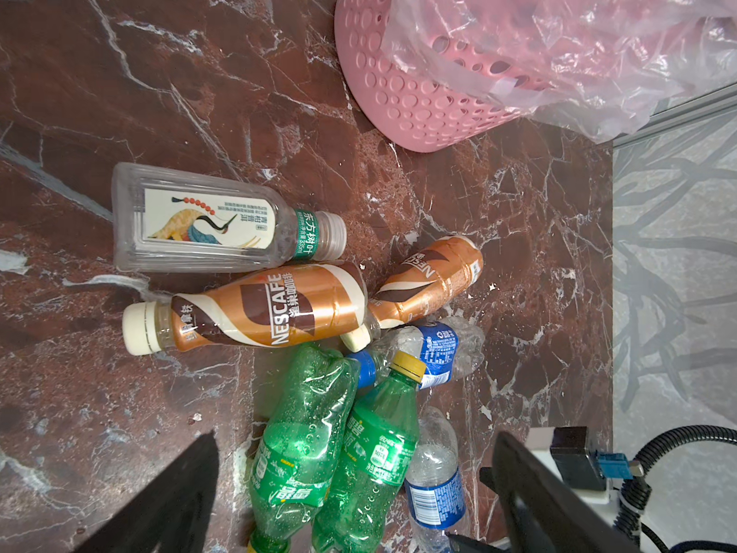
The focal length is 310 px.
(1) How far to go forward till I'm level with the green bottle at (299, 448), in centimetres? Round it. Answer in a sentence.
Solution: Depth-wise, along the approach, the green bottle at (299, 448) lies in front of the fingers by 8 cm.
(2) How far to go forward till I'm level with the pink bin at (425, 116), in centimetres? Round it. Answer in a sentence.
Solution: Depth-wise, along the approach, the pink bin at (425, 116) lies in front of the fingers by 27 cm.
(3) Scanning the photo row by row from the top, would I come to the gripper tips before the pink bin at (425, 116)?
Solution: No.
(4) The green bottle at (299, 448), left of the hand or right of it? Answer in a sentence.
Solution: From the hand's current position, the green bottle at (299, 448) is to the left.
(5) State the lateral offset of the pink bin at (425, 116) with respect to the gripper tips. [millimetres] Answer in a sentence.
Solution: The side-to-side move that centers the gripper on the pink bin at (425, 116) is 72 mm right.
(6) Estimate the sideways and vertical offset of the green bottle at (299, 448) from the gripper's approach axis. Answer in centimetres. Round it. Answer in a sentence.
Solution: Aligning the claw with the green bottle at (299, 448) in the gripper's frame takes 4 cm left and 11 cm down.
